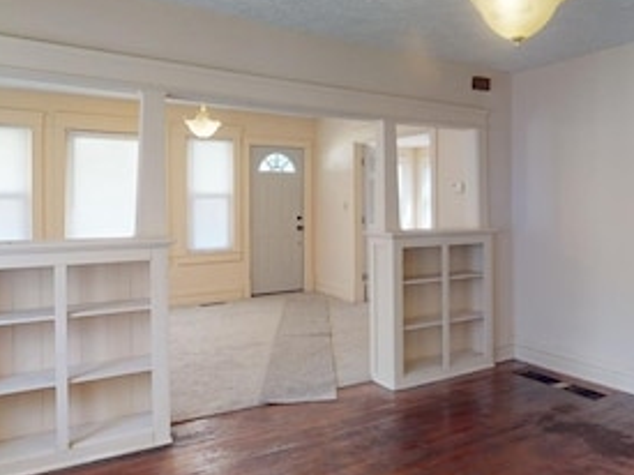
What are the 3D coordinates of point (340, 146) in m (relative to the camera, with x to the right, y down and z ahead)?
(0.40, -1.31, 8.13)

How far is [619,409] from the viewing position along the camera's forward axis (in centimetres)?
359

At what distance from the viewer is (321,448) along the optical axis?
3211mm

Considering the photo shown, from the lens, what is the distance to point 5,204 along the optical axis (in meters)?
5.96

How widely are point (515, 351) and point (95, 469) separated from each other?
137 inches

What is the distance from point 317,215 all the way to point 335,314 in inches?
83.6

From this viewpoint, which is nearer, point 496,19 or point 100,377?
point 496,19

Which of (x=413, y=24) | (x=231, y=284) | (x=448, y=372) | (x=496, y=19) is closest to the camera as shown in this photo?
(x=496, y=19)

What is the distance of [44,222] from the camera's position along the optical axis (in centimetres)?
659

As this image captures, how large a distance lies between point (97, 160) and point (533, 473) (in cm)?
565

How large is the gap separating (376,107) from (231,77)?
116cm

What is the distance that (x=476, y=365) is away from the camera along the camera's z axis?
4.61m

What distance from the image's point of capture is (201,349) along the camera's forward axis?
5.47m

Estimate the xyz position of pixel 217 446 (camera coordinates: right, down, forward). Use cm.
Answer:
(-55, 122, 332)

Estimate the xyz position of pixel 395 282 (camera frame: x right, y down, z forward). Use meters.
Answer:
(0.63, 0.35, 4.23)

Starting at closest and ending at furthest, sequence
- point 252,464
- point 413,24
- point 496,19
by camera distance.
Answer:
point 496,19 → point 252,464 → point 413,24

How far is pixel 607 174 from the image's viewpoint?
409 centimetres

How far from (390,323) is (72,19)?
2.82 meters

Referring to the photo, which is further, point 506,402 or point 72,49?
point 506,402

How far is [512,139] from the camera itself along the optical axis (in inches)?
192

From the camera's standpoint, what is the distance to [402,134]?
244 inches

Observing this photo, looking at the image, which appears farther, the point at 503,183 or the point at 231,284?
the point at 231,284

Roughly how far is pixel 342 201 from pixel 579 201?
4.18m
